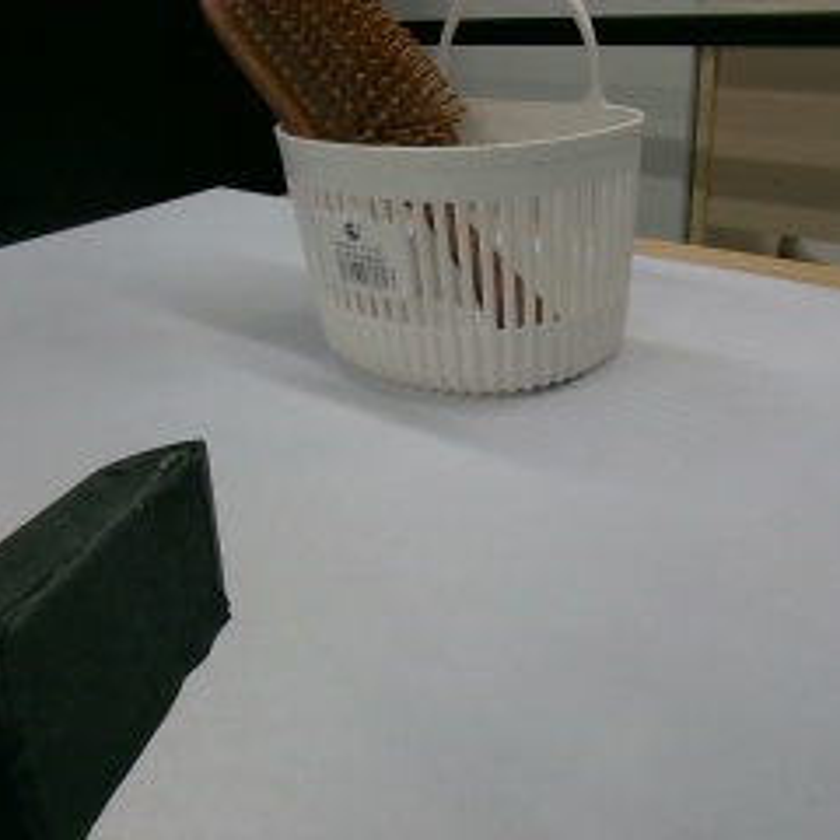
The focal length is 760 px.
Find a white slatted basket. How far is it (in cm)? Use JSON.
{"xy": [474, 264], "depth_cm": 28.6}
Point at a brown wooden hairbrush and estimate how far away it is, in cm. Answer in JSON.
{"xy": [337, 68], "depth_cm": 32.3}
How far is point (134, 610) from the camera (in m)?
0.073
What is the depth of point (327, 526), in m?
0.247
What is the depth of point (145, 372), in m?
0.355
